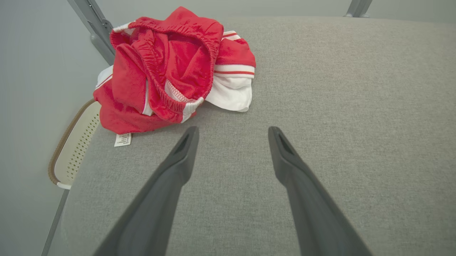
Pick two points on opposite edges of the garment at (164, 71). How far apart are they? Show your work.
True size ≈ 23.8 cm
Edge pixels: (93, 92), (249, 48)
Apparent size = √((249 − 93)² + (92 − 48)²) = 162 px
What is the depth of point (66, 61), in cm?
51.7
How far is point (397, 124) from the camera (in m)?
0.221
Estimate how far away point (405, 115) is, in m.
0.227
